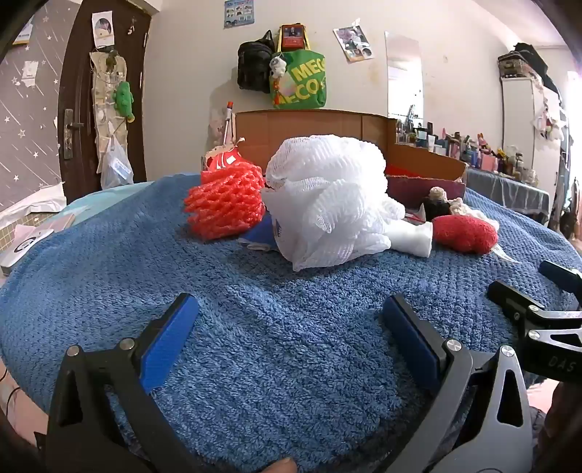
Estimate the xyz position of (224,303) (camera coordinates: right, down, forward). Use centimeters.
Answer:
(-3.3, 3.7, 11.0)

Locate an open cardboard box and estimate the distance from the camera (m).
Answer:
[426,160], 0.335 m

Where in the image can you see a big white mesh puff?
(324,197)

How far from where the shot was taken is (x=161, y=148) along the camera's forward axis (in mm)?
1332

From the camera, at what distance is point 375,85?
1.17m

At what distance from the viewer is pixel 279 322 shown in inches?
3.87

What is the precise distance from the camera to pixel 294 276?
0.13 meters

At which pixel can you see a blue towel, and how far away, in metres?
(284,349), 0.084 metres

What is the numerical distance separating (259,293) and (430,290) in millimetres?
102

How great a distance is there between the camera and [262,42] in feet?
3.27

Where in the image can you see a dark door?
(78, 91)

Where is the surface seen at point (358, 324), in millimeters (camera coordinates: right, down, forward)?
(33, 43, 96)

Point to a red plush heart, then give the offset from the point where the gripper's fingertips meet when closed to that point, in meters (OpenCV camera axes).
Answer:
(466, 233), offset (0.150, -0.034, 0.016)

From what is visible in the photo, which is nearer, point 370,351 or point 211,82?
point 370,351

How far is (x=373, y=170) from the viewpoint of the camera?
13.0cm

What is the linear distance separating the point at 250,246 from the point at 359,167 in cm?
9.7

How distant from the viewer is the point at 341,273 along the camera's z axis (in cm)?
13.8

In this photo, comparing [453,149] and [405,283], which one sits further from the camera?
[453,149]

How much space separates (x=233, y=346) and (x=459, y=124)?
2.00 m

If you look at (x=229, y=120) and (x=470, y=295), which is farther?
(x=229, y=120)

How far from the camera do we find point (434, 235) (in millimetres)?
164

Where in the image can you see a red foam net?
[226, 204]

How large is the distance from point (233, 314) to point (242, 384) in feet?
0.13
